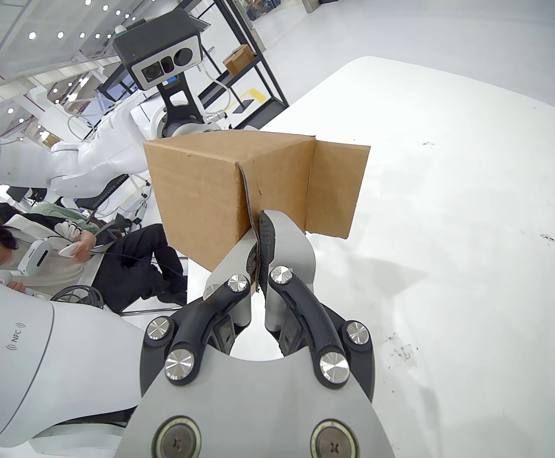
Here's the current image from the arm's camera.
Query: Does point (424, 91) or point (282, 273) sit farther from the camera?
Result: Point (424, 91).
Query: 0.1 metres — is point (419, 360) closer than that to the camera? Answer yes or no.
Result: No.
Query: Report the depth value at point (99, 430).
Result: Approx. 0.283 metres.
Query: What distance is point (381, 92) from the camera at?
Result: Approx. 0.394 metres.
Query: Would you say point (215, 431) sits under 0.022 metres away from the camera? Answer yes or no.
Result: No.
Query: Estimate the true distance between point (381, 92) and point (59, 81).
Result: Approx. 5.478 metres.
